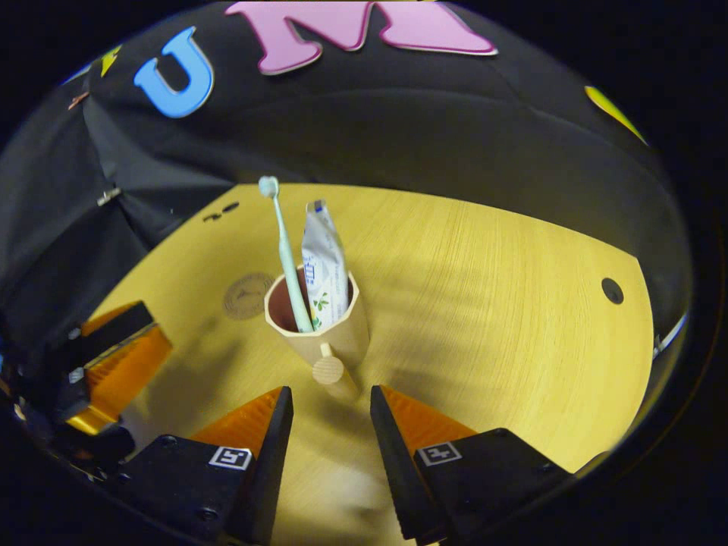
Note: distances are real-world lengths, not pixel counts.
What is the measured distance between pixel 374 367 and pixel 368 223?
258mm

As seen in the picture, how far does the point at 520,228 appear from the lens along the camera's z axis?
30.9 cm

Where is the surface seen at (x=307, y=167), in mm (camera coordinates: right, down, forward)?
(-113, -259, 469)

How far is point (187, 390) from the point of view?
0.638 feet

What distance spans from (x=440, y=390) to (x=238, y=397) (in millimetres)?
190

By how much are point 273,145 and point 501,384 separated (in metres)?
0.582

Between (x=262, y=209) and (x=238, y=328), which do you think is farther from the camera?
(x=262, y=209)

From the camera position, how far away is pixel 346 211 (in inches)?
16.47

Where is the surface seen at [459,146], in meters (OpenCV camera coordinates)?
(0.155, -0.216, 0.307)

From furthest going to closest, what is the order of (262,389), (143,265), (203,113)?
(143,265) > (203,113) > (262,389)

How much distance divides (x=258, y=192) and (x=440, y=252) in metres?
0.501

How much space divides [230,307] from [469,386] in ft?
0.956

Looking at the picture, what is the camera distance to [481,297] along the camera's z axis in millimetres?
235

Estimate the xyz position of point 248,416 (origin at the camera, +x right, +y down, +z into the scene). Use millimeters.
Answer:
(-54, 81, 91)

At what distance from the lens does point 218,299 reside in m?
0.296

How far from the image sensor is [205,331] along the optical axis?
10.15 inches

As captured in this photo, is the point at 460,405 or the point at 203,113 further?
the point at 203,113

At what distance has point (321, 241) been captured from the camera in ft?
0.527

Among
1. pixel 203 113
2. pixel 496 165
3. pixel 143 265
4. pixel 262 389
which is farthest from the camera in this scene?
pixel 143 265

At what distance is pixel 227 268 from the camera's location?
0.351 m

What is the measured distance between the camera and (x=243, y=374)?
208 mm

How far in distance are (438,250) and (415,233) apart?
2.09 inches

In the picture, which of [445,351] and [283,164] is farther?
[283,164]
